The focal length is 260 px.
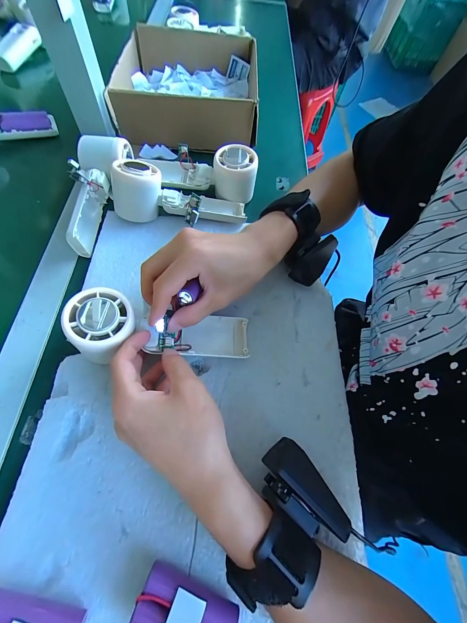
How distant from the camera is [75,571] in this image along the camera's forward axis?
175 mm

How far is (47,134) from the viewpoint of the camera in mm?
391

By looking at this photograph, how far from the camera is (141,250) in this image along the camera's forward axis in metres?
0.30

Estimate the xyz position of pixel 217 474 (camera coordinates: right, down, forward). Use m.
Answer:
(-0.011, 0.103, 0.159)

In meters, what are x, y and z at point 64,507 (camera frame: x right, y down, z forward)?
(-0.133, 0.153, 0.191)

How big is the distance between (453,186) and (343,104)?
1.48 metres

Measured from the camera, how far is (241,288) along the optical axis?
0.23 m

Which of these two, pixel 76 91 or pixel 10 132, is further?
pixel 10 132

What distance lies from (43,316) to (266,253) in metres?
0.24

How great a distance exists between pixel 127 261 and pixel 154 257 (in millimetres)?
96

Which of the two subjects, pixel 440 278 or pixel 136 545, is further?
pixel 440 278

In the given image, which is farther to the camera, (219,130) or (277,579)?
(219,130)

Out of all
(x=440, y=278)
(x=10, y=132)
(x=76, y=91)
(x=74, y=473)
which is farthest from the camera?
(x=10, y=132)

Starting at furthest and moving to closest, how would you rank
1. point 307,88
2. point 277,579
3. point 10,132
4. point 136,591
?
point 307,88 → point 10,132 → point 136,591 → point 277,579

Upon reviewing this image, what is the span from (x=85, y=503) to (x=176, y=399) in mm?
118

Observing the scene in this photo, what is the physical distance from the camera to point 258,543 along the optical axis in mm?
149

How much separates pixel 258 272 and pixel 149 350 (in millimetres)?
123

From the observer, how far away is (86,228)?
1.045 ft

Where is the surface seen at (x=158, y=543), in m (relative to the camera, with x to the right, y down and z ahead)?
(-0.058, 0.177, 0.189)

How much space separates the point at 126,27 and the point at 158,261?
0.91 meters

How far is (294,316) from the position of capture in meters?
0.29

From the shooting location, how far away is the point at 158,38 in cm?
43.6

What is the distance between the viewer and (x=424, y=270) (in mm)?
235
